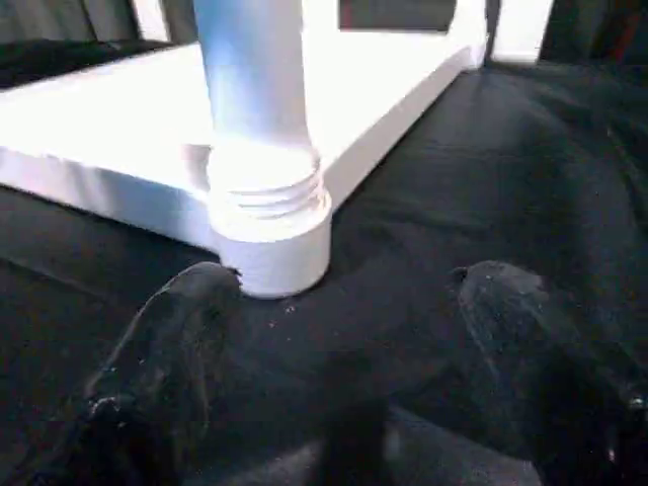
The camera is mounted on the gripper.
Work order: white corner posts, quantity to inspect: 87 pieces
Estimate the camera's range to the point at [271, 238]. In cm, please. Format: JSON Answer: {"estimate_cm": 17}
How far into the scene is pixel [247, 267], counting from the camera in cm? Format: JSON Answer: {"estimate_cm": 18}
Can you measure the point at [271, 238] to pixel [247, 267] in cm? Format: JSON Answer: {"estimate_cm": 2}
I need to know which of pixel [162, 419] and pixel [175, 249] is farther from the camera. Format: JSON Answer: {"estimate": "pixel [175, 249]"}
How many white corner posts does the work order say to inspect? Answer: The work order says to inspect 87 pieces.
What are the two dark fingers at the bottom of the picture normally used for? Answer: They are used for gripping and holding objects.
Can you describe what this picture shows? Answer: A close-up from a gripper with two dark fingers shows a white post rising from the rounded corner of a flat white platform, all resting on black fabric.
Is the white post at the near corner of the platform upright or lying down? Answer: Upright.
